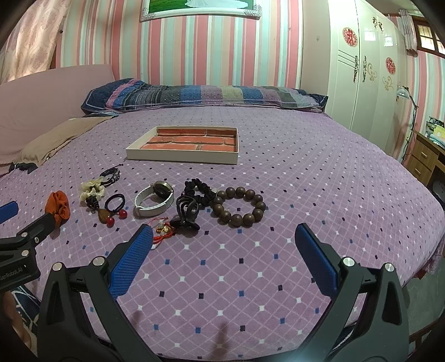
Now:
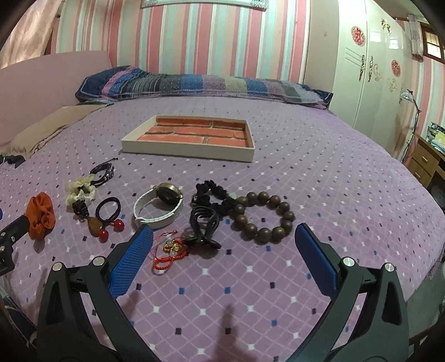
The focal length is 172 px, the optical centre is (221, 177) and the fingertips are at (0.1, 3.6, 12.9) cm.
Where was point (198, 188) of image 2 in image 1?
[186, 184]
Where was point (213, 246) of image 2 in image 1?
[194, 227]
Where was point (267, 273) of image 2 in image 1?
[237, 251]
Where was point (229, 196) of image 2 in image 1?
[211, 191]
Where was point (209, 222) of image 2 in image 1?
[189, 207]
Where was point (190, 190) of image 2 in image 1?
[181, 187]
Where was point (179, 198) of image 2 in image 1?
[170, 192]
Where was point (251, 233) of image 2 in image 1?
[225, 218]
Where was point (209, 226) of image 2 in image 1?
[189, 211]
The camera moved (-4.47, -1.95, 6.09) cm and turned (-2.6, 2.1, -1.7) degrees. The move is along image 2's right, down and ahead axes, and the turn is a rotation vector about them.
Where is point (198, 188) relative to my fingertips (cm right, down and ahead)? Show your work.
In image 1: (186, 184)
Lens distortion: small
Without the rotation = (186, 184) rotated by (2.6, -2.1, 1.7) degrees = (179, 175)
Shift in x = 179 − 198 = -19 px
Pixels from centre = 179 − 221 = -42 px
Depth = (focal length × move right − pixels from centre × move ahead) / shift = (172 × (-4.47) − (-42) × 6.09) / (-19) = (-768.84 − (-255.78)) / (-19) = -513.06 / (-19) = 27.0 cm
Right of the camera = (x − centre x) × depth / focal length = (198 − 221) × 27.0 / 172 = -3.6 cm
Down from the camera = (y − centre y) × depth / focal length = (188 − 177) × 27.0 / 172 = 1.7 cm
Offset = (right, down, depth) − fingertips = (-3.6, 1.7, 27.0) − (0.1, 3.6, 12.9) = (-3.7, -1.9, 14.1) cm
Would the fingertips close on that exact spot? no
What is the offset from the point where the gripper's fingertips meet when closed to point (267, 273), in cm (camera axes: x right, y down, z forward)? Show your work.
In image 1: (237, 251)
Lens distortion: too large to triangulate
Depth by eye ≈ 18.2 cm
Right of the camera ≈ 5.6 cm
Down from the camera ≈ 11.8 cm
Offset = (right, down, depth) − fingertips = (5.6, 11.8, 18.2) − (0.1, 3.6, 12.9) = (5.5, 8.2, 5.3) cm
Would the fingertips close on that exact spot? no
